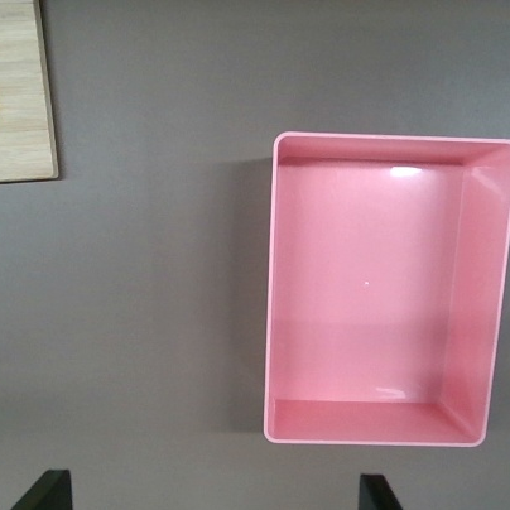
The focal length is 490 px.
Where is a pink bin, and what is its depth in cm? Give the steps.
Position in the image: (489, 290)
Edge pixels: (267, 286), (502, 295)
Size in pixels = √((502 - 267)² + (295 - 286)²) = 235 px
Actual size ≈ 25.7 cm
Depth = focal length × actual size / size in pixels = 490 × 25.7 / 235 = 53.6 cm
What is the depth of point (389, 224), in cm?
58.2
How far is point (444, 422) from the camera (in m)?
0.573
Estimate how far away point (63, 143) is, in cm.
56.5
